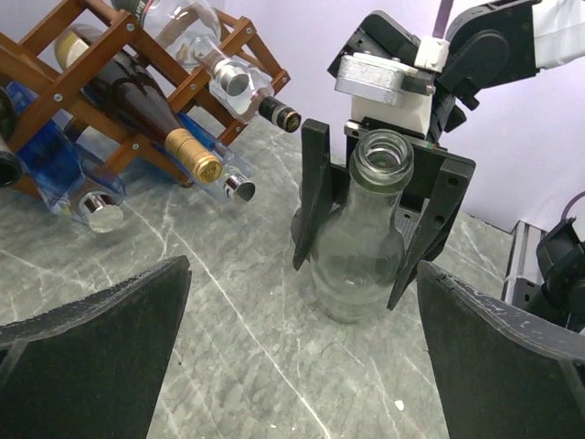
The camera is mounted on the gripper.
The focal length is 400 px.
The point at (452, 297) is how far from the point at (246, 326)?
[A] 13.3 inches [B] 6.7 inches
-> A
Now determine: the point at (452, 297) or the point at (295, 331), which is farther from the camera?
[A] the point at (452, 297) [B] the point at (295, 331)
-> B
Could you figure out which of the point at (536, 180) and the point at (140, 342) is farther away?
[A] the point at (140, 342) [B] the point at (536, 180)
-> B
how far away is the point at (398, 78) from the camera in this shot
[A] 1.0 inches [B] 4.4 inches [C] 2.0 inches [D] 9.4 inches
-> D
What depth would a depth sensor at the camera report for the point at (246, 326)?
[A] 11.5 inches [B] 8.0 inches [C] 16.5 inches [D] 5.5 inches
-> C
